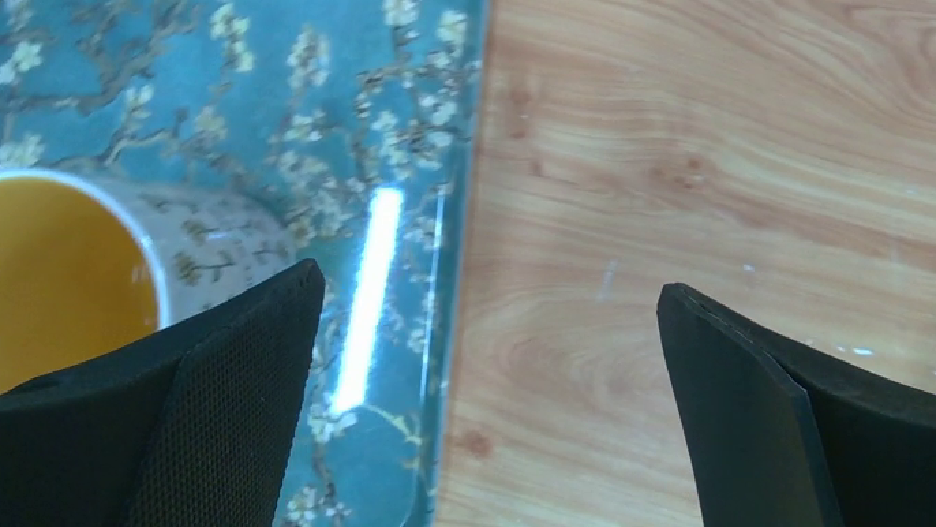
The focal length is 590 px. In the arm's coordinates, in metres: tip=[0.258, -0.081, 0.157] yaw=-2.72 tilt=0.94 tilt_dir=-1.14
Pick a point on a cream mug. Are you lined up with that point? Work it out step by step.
Cream mug: at (62, 262)
Where the gripper would land if it went straight down: (495, 276)
Gap right in the image ≈ -0.167 m
Gap up in the image ≈ 0.004 m
Image right, in the arm's axes = (cos(yaw), sin(yaw)) = (cos(-2.72), sin(-2.72)) = (-0.912, -0.409)
Image up, in the arm's axes = (-sin(yaw), cos(yaw)) = (0.409, -0.912)
Move = gap right × image right + gap up × image up = -0.167 × (-0.912, -0.409) + 0.004 × (0.409, -0.912) = (0.154, 0.065) m
New position = tip + move = (0.258, -0.081) + (0.154, 0.065) = (0.412, -0.016) m
Distance to move = √(0.154² + 0.065²) = 0.167 m
Lined up (within 0.02 m)? 0.167 ≥ 0.02, so no
